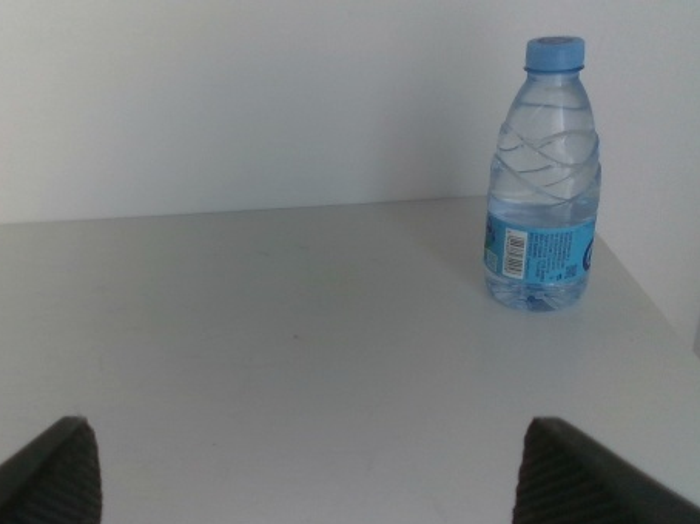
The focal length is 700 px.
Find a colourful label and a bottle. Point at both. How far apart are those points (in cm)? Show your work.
Colourful label: pixel (532, 255), depth: about 41.9 cm
Bottle: pixel (543, 194), depth: about 40.7 cm
Offset in the image plane: about 3.5 cm
Depth offset = 41.9 - 40.7 = 1.2 cm
Distance = sqrt(offset in the image plane^2 + depth offset^2) = sqrt(3.5^2 + 1.2^2) = 3.7 cm
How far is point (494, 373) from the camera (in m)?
0.40
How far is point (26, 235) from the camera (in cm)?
64.5
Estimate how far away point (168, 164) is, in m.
0.63
